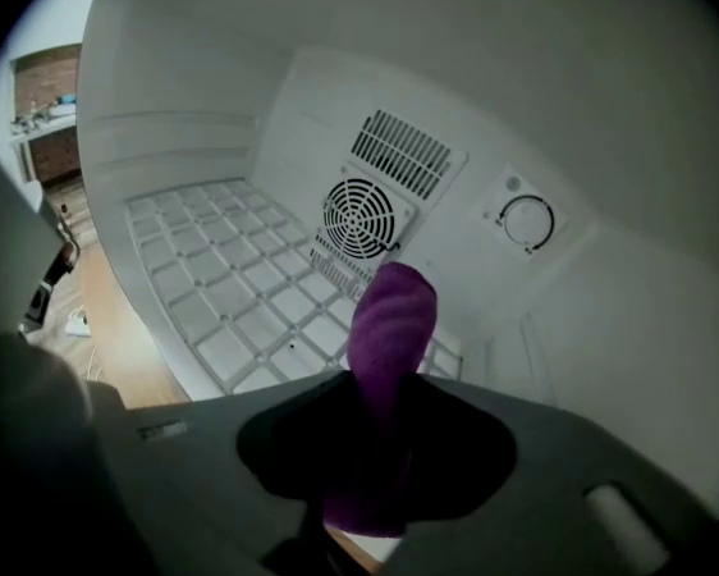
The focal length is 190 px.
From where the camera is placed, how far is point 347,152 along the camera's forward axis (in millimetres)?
164

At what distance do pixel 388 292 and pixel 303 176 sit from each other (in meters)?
0.174

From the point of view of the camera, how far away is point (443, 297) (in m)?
0.182

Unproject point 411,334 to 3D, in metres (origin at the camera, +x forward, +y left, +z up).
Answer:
(0.107, -0.029, -0.027)

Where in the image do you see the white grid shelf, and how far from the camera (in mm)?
(224, 280), 137 mm

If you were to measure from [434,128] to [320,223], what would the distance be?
0.150 metres

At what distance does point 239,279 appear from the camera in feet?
0.475

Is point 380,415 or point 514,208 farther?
point 514,208

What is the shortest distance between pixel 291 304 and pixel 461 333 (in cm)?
17.1

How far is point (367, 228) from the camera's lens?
17.6 cm

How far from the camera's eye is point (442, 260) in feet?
0.546

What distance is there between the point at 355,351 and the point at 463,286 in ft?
0.397

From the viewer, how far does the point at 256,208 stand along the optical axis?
20.8 centimetres

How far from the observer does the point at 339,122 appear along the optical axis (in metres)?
0.151

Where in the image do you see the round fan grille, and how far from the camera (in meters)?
[361, 218], 0.174 meters

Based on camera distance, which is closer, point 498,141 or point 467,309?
point 498,141

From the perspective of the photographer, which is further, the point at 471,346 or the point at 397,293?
the point at 471,346

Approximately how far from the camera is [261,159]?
0.209 meters

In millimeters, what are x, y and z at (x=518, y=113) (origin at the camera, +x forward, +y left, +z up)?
(77, -109, 122)
